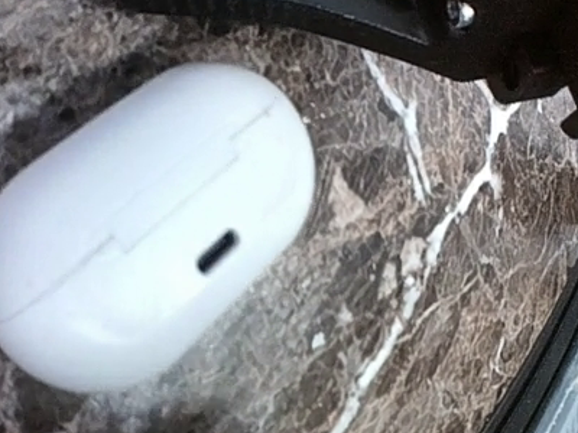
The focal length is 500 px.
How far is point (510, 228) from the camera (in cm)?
18.4
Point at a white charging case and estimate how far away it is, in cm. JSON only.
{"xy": [127, 237], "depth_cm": 6.9}
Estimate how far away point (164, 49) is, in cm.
9.7
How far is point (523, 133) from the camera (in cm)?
19.4
